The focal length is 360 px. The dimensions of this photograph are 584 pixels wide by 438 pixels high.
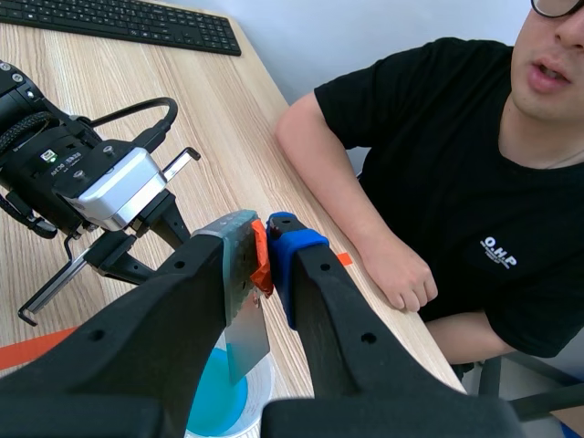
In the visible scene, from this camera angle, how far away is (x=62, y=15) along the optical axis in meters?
0.581

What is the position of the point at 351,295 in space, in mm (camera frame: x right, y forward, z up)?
(12, 78, -17)

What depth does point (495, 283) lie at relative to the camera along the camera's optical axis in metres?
0.568

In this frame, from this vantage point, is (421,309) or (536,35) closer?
(536,35)

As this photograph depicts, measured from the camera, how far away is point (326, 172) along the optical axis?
56.1cm

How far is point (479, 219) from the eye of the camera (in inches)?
21.14

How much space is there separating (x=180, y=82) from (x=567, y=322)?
2.420 ft

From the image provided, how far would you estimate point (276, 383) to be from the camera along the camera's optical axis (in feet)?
1.300

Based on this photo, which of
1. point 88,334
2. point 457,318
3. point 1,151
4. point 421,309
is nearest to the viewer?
point 88,334

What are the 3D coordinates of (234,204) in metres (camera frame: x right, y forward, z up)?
(-0.091, 0.517, 0.018)

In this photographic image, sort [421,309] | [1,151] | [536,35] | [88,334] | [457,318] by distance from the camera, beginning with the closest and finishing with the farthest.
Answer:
[88,334], [1,151], [536,35], [457,318], [421,309]

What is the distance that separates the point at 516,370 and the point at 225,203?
1.504 metres

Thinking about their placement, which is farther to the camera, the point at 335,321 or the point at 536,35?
the point at 536,35

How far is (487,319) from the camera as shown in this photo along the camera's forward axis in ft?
1.995

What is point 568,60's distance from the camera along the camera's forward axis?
0.347 metres

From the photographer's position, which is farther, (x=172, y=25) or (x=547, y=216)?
(x=172, y=25)

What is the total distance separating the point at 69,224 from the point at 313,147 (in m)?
0.391

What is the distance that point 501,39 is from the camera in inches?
28.54

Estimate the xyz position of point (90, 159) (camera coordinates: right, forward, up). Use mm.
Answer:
(-130, 221, 36)

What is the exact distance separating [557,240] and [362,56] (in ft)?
1.842

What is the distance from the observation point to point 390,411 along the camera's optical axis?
0.043 meters

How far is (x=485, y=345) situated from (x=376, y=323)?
65.5 cm

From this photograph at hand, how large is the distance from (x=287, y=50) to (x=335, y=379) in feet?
2.931
